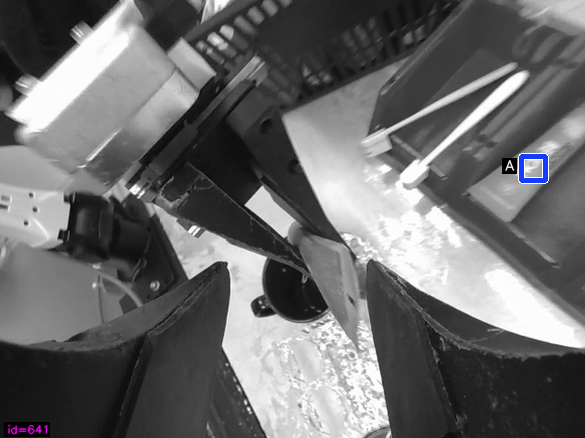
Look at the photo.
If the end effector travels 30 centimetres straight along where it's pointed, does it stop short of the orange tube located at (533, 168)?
no
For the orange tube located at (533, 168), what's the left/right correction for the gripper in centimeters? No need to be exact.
21 centimetres right
